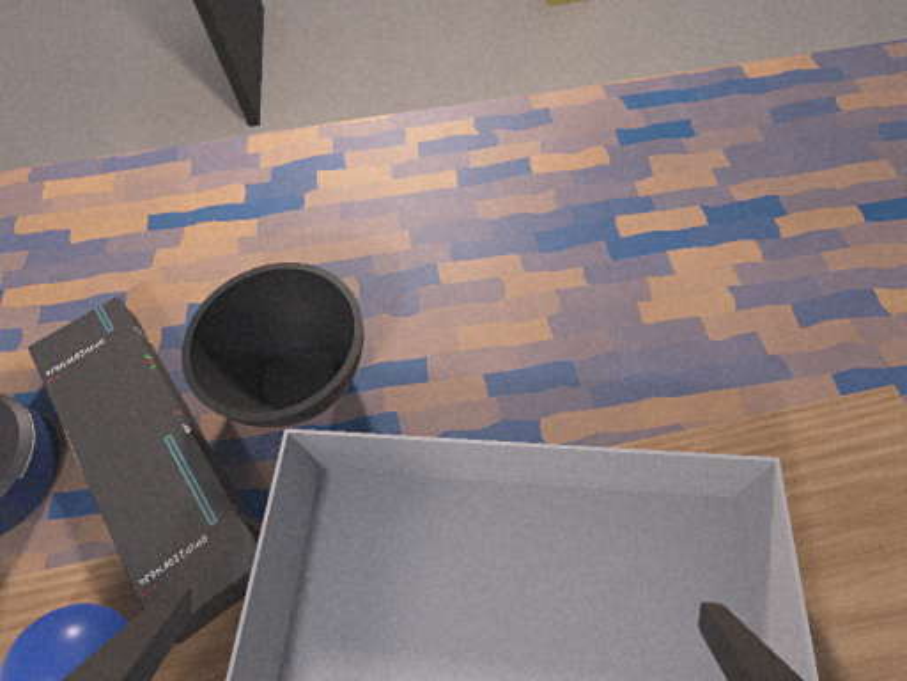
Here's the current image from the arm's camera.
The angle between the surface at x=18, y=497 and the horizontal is 90°.
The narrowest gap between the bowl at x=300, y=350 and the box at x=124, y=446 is 21 mm.
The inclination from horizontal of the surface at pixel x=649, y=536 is 0°.
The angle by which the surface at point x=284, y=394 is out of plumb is 90°.
